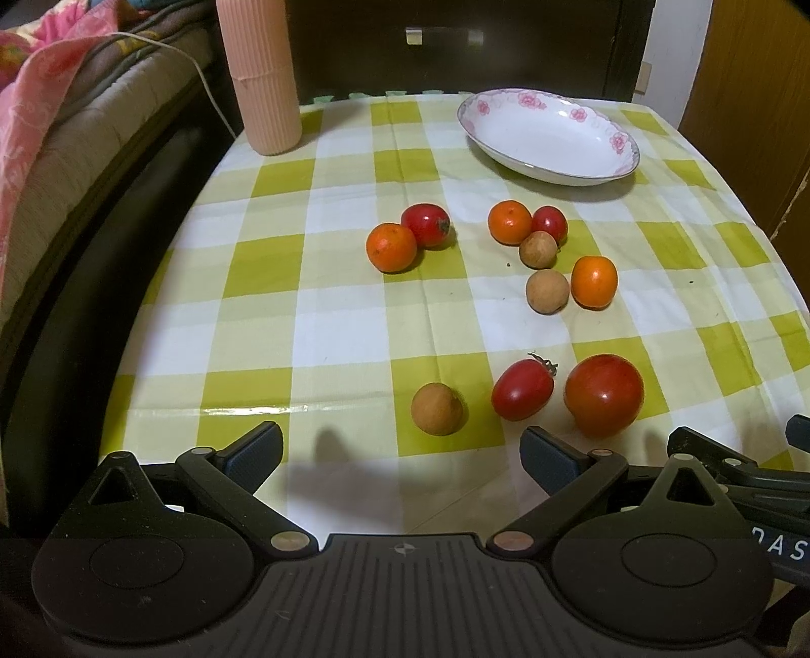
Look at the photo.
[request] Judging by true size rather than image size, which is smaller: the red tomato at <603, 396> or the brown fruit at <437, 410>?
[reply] brown fruit
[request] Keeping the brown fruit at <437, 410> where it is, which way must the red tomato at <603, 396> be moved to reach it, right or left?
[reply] left
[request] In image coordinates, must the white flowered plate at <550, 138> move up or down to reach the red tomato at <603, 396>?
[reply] down
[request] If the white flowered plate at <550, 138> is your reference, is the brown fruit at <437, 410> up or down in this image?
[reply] down
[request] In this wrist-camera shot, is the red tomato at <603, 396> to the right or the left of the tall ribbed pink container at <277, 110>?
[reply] right
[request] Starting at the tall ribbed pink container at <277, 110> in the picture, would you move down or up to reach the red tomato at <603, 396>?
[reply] down
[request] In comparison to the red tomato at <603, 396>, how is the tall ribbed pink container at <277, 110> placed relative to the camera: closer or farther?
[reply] farther
